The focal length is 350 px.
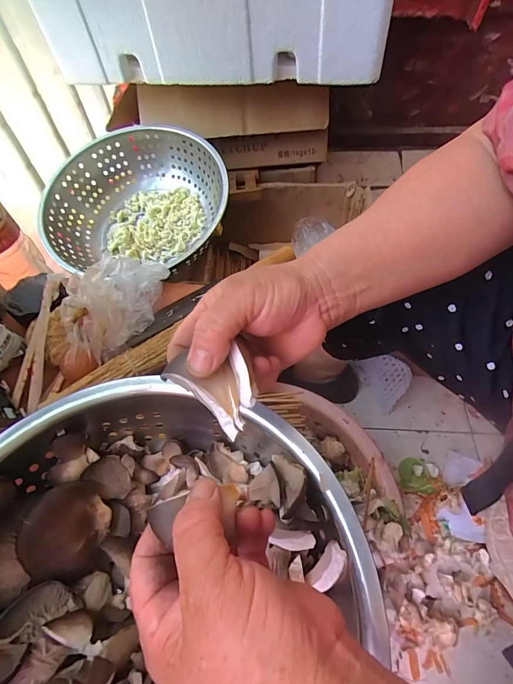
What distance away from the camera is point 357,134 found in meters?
1.139

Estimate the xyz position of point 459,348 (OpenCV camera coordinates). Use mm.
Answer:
(212, 6, 367)

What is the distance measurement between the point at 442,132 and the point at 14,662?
5.020 feet

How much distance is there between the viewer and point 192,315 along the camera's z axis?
253mm

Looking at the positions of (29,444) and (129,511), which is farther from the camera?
(129,511)

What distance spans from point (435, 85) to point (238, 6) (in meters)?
0.863

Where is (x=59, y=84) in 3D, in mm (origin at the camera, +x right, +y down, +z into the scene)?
(-416, -545, 743)

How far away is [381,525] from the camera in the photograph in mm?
449

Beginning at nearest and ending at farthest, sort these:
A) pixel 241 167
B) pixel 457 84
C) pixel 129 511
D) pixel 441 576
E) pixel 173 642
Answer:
pixel 173 642, pixel 129 511, pixel 441 576, pixel 241 167, pixel 457 84

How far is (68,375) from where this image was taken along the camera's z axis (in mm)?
443

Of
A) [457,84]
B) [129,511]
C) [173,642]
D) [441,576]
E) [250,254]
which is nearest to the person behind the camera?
[173,642]

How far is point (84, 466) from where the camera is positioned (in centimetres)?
34.2

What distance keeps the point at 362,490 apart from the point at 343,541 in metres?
0.239

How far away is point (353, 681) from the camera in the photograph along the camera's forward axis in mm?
141

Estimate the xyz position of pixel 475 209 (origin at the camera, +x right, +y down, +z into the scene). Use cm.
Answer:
(16.1, -9.7, 25.7)

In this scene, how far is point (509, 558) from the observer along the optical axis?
417mm

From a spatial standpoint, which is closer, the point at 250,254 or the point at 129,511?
the point at 129,511

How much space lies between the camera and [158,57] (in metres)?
0.611

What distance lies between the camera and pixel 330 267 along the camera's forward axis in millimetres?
243

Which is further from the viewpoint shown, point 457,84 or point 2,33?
point 457,84

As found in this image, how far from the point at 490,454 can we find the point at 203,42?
89.2 cm

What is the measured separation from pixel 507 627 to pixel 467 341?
48.7 cm

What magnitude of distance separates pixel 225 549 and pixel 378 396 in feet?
2.023
